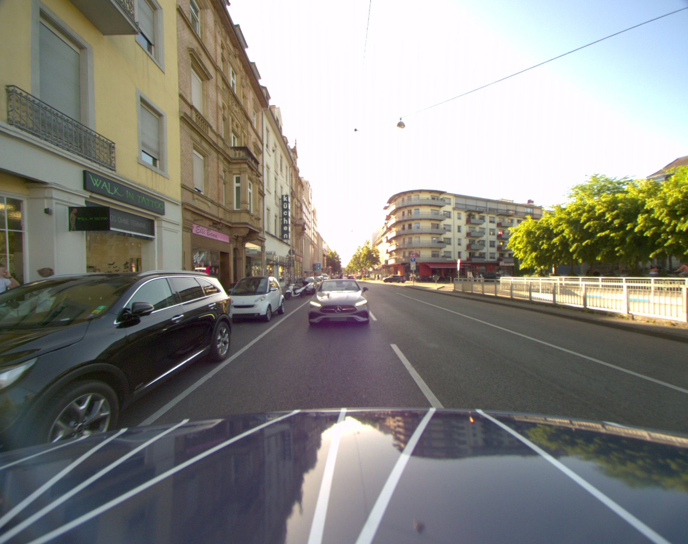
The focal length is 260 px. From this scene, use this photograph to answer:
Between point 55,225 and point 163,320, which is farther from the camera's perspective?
point 55,225

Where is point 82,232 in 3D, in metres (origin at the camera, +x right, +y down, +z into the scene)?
(-6.48, -0.97, 6.40)

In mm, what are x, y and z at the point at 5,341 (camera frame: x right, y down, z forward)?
(-3179, 650, 2412)

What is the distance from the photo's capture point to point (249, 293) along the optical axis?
904 centimetres

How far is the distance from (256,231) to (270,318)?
9.57 metres

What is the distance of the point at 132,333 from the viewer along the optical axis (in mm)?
2777

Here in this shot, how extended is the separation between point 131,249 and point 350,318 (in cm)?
948

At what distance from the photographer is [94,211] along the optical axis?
7381 millimetres

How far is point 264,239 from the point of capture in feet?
70.7

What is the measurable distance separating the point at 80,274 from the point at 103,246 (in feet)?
15.5

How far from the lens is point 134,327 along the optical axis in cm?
275

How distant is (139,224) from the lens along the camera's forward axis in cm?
911

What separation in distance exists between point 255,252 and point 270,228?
753 centimetres

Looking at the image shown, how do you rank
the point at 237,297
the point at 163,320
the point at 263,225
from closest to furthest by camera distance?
the point at 163,320
the point at 237,297
the point at 263,225

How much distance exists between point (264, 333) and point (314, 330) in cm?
145

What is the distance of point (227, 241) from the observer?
15200 millimetres

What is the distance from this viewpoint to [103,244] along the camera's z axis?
10.4 m

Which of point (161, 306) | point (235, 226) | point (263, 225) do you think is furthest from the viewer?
point (263, 225)

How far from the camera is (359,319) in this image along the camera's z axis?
25.1ft

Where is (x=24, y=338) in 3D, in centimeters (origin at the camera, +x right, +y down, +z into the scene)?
(-305, 63, 245)

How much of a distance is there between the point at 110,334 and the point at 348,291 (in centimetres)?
789

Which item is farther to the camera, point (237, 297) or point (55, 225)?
point (237, 297)

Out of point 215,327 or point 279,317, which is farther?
point 279,317
